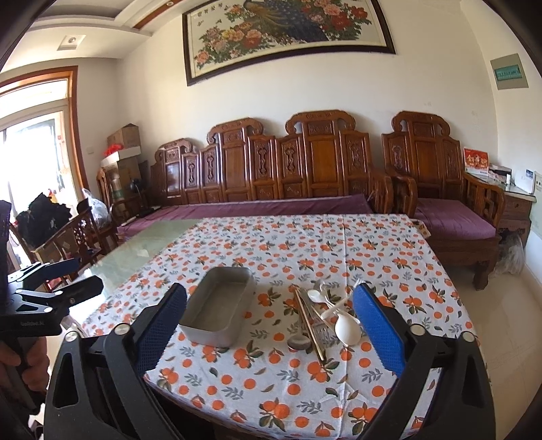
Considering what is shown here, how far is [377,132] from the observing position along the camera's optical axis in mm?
1278

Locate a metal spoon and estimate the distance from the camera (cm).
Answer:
[299,341], 34.7 cm

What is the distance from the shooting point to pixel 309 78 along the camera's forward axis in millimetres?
1263

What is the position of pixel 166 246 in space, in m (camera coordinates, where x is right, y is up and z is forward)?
(-0.441, -0.078, 0.809)

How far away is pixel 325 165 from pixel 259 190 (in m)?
0.55

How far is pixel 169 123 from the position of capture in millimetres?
1739

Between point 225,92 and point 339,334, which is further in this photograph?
point 225,92

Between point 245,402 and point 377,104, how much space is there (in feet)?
5.70

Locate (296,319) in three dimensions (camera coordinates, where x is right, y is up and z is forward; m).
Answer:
(0.055, -0.188, 0.404)

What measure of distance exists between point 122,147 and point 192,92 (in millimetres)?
970

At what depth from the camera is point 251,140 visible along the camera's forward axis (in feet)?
5.08

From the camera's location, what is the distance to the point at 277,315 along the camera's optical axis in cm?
42.0

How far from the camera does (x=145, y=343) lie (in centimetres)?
6.9

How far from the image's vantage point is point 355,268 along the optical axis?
0.52 m

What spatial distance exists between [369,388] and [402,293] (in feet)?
0.81

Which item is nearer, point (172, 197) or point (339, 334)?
point (339, 334)

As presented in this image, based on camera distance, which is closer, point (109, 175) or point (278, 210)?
point (278, 210)

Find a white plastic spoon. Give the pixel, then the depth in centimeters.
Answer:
(346, 330), 32.9 centimeters

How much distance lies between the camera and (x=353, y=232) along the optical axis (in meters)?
0.71
